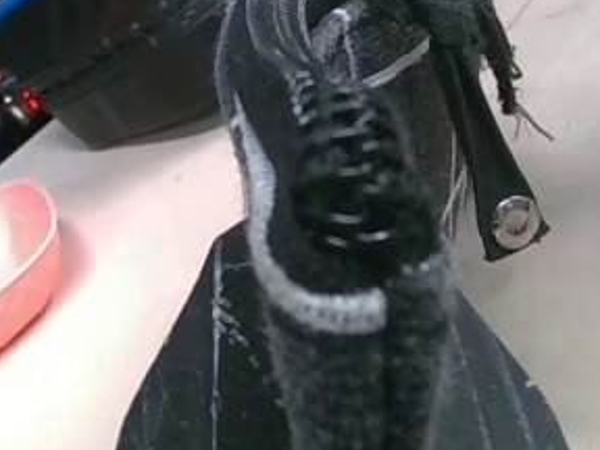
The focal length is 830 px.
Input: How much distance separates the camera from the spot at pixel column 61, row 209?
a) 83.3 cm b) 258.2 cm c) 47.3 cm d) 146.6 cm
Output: c
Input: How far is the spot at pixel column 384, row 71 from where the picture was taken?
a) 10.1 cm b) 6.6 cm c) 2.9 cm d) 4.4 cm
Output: a
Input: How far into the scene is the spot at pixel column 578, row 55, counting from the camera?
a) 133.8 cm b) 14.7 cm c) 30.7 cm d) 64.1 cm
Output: c
